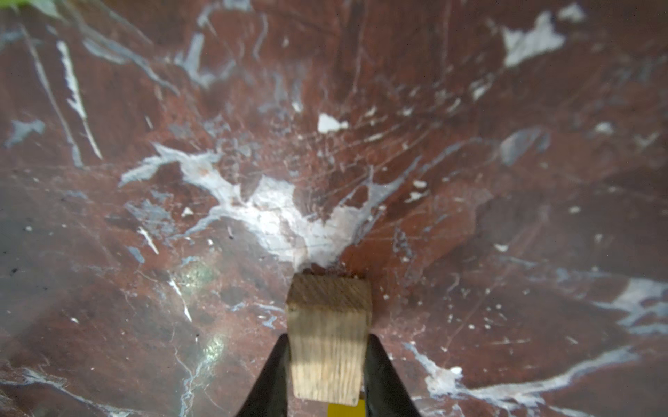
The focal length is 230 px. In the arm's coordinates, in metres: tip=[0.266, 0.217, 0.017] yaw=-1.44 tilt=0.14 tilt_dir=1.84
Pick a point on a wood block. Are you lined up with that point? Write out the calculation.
Wood block: at (328, 303)
Where the gripper would land: (328, 343)
Offset right in the picture ≈ 0.000 m
Offset up in the picture ≈ 0.025 m
Picture right, in the arm's axes = (cos(yaw), sin(yaw)) = (cos(-1.44), sin(-1.44)) = (0.130, -0.991)
Picture up, in the arm's axes = (-sin(yaw), cos(yaw)) = (0.991, 0.130)
Move = offset right × picture right + offset up × picture up = 0.000 × (0.130, -0.991) + 0.025 × (0.991, 0.130) = (0.025, 0.003) m
Target = tip + move = (0.266, 0.217) + (0.025, 0.003) = (0.291, 0.220) m
Distance to move = √(0.025² + 0.003²) = 0.025 m
Lined up (within 0.02 m)? 0.025 ≥ 0.02, so no
